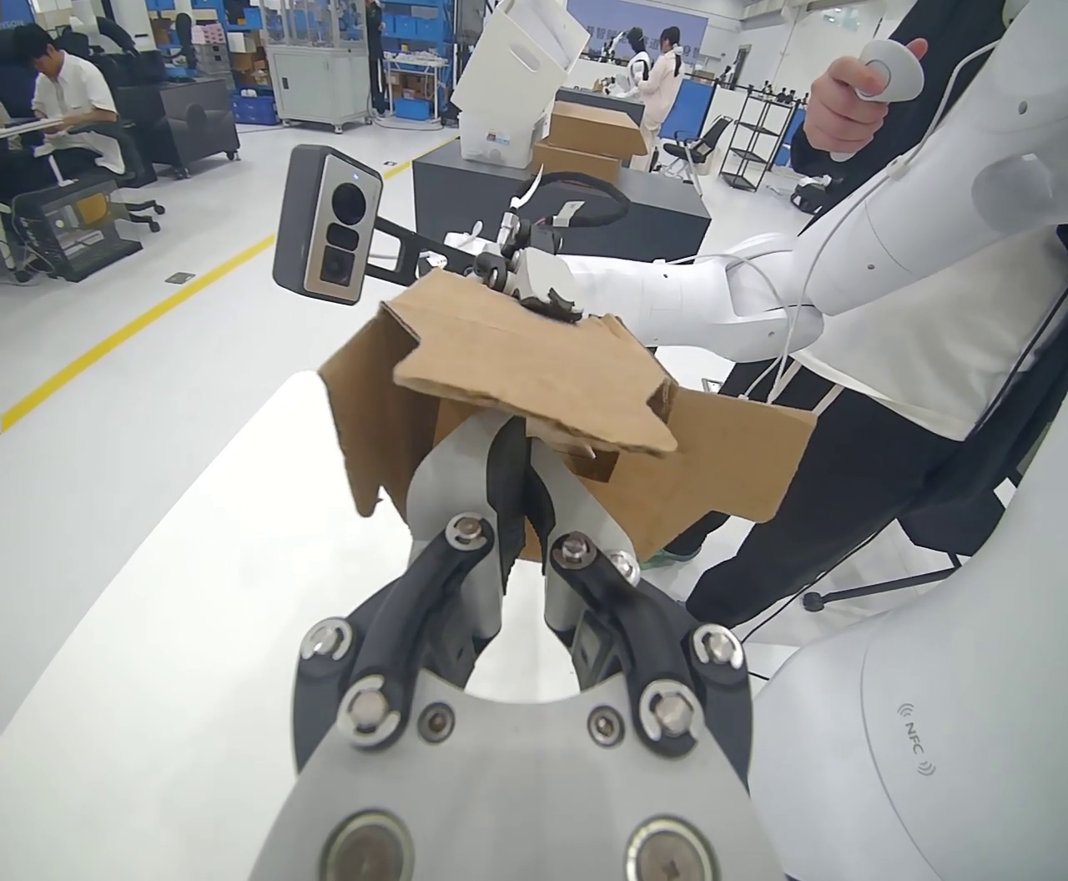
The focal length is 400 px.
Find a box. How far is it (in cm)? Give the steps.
Position in the image: (587, 138)
Opposite edges: (547, 135), (645, 151)
Size in the image = sqrt((645 - 547)^2 + (151 - 135)^2) = 99 px
Real size ≈ 23.7 cm
Depth = focal length * real size / size in the image = 400 * 23.7 / 99 = 95.8 cm
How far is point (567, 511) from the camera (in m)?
0.100
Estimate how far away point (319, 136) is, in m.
4.550
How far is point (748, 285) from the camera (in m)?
0.364
